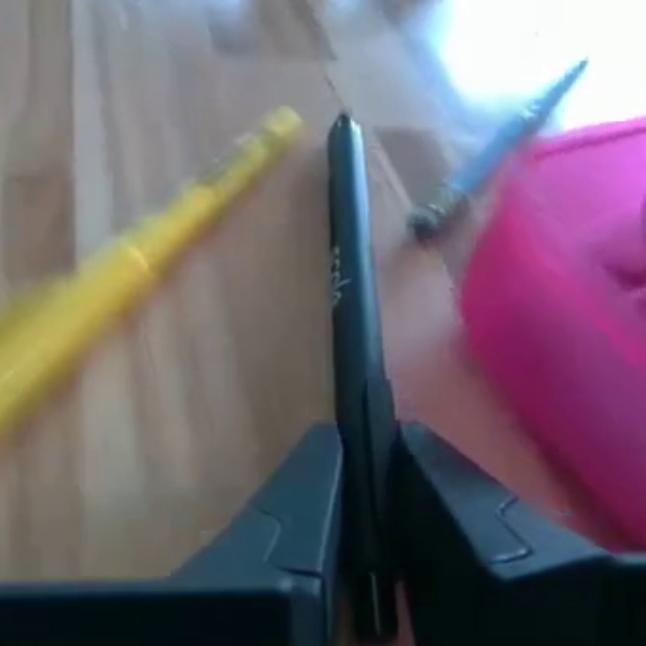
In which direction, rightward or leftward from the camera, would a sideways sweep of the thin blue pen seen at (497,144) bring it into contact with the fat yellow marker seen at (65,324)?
leftward

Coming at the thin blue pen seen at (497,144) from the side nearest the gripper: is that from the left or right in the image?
left

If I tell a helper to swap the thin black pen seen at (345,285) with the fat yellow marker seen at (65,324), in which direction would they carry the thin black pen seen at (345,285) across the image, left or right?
left

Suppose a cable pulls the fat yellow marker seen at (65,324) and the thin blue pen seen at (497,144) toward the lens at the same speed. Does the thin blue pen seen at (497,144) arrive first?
no

